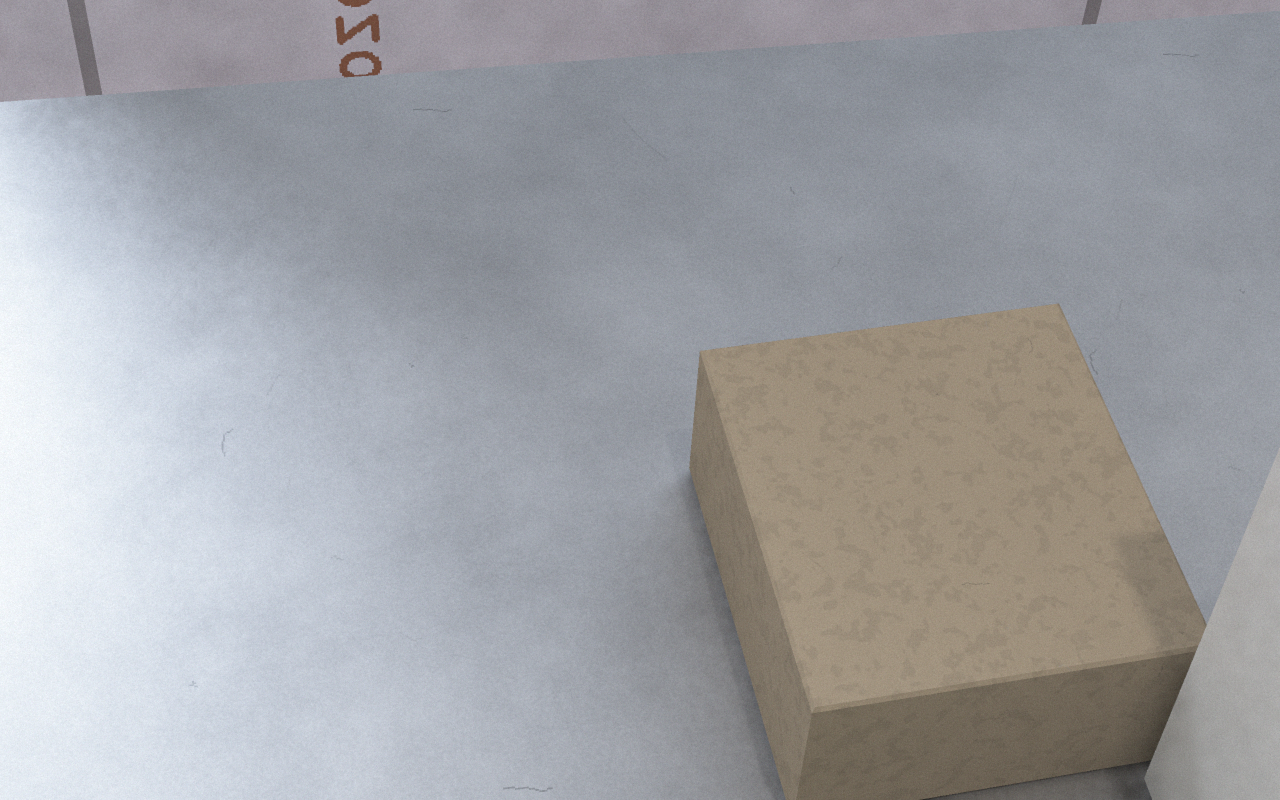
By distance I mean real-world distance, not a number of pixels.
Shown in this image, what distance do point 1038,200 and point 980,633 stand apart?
7.14 inches

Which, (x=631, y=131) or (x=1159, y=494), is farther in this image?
(x=631, y=131)

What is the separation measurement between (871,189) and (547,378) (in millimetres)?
110

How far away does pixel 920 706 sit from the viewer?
17.09 inches

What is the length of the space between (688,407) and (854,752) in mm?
119

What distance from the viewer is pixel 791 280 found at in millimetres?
563

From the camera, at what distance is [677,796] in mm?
462

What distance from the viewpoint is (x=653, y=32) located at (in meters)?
0.753

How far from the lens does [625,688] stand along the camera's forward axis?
1.573 ft

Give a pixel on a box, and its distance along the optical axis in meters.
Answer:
(938, 557), 0.452 meters

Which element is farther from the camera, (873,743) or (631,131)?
(631,131)

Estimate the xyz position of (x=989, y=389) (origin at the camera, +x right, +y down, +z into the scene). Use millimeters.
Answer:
(77, -2, 483)

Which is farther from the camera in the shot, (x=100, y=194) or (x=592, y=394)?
(x=100, y=194)

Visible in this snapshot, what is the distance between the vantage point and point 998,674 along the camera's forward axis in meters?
0.434

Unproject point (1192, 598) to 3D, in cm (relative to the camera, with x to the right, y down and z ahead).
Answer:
(11.3, 4.1, 44.8)

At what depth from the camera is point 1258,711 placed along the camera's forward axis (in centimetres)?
40.7

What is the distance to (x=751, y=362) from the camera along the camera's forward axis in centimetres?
48.6

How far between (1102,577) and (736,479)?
0.079m
